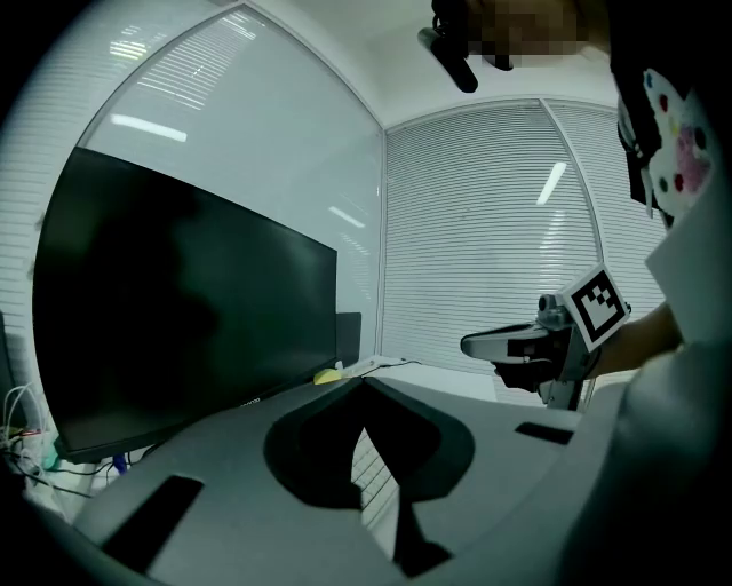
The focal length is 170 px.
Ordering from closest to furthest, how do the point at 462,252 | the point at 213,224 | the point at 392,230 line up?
1. the point at 213,224
2. the point at 462,252
3. the point at 392,230

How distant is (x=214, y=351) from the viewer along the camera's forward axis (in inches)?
8.15

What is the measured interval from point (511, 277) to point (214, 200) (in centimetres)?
101.3

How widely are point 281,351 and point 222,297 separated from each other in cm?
16.9

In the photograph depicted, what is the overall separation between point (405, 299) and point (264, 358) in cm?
77.8

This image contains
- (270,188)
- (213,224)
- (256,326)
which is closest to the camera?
(213,224)

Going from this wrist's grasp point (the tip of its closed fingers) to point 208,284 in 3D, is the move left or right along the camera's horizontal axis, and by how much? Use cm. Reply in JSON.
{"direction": "left", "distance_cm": 23.8}

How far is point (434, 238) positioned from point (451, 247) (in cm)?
10.6

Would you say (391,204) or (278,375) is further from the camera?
(391,204)

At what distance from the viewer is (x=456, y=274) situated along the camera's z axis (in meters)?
0.79

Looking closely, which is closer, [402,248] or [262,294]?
[262,294]

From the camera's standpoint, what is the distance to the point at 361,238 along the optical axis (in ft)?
2.83

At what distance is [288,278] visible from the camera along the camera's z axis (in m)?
0.36

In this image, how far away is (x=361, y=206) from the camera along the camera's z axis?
0.86 metres

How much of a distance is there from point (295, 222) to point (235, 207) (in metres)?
0.32

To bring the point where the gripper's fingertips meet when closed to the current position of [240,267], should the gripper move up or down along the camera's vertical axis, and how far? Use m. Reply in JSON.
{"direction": "up", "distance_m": 0.096}

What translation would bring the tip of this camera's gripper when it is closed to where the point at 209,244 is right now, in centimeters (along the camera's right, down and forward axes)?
(-23.9, -12.5, 9.4)

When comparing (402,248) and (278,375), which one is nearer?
(278,375)

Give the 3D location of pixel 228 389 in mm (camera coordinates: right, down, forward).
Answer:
(-222, 160, 217)

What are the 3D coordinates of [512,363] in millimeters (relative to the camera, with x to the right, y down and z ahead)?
(165, 79, 149)

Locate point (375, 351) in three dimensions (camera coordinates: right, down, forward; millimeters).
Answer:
(69, 357, 994)

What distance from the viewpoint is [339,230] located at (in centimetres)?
72.0

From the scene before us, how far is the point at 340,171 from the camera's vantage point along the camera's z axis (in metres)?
0.71

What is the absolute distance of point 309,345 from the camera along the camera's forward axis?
418mm

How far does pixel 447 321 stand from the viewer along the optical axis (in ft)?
2.64

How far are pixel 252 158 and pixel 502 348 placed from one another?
70.8 cm

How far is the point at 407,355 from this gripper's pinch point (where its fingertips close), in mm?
886
